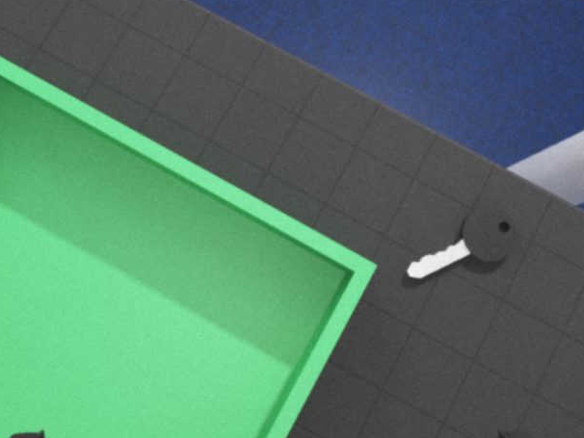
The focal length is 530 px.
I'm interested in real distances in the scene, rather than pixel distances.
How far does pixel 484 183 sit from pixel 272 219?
0.082 m

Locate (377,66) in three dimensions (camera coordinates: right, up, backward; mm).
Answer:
(172, 307, -1061)

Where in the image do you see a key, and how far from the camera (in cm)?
[473,242], 18.4 cm

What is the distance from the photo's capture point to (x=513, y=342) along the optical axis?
0.184 m

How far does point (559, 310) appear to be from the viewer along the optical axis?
0.609 ft

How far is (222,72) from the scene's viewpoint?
192 millimetres

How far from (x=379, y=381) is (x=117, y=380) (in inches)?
3.47

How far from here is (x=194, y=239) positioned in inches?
7.13

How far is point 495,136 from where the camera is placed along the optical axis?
1053mm

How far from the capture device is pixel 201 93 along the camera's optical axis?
0.625ft

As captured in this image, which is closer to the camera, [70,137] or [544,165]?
[70,137]

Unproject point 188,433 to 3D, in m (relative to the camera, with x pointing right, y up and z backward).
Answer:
(-0.034, -0.071, -0.174)

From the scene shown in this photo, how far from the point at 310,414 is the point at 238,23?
1.003 meters

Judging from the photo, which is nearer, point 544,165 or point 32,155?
point 32,155

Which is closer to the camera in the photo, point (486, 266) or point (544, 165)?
point (486, 266)

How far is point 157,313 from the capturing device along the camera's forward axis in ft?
0.583

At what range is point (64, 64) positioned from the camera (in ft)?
0.623

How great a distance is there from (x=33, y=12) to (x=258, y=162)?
0.100 m
